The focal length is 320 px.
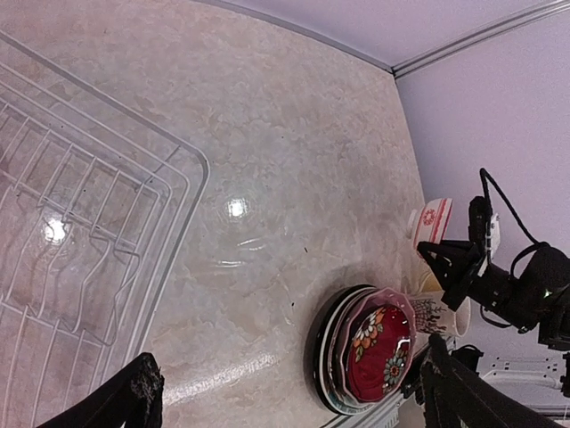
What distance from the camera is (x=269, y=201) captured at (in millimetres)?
437

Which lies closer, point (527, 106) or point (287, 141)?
point (287, 141)

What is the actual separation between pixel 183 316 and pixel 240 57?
1.249 feet

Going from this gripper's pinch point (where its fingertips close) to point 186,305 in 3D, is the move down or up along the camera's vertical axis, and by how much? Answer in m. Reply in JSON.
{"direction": "down", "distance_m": 0.053}

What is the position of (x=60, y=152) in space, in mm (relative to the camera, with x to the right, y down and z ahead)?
(-239, -65, 270)

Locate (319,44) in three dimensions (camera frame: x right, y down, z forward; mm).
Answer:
(69, -351, 583)

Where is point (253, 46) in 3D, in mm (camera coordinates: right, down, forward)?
(-54, -276, 468)

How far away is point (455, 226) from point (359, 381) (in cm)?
53.9

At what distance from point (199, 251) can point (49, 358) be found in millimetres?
212

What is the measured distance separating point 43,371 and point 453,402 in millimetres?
343

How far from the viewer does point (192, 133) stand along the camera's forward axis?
377 mm

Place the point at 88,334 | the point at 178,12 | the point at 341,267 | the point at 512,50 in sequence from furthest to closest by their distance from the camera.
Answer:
the point at 512,50 → the point at 341,267 → the point at 178,12 → the point at 88,334

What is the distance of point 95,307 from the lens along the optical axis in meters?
0.273

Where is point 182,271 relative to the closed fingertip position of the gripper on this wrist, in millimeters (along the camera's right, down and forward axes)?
(-119, 14, 247)

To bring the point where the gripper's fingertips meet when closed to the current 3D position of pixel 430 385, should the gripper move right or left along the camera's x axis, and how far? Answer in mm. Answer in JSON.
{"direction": "right", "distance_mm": 46}

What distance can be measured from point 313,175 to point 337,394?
33.8cm

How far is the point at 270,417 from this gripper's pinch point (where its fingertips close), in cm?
36.3

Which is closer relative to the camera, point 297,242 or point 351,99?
point 297,242

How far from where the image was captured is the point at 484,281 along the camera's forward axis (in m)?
0.350

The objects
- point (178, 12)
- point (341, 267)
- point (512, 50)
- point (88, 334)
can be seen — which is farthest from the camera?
point (512, 50)

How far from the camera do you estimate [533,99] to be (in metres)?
0.559

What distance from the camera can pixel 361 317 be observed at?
0.426m

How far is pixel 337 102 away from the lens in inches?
22.89

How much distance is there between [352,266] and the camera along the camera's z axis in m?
0.526

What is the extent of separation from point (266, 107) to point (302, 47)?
0.610 ft

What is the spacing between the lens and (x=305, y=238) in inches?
18.45

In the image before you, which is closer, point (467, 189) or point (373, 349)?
point (373, 349)
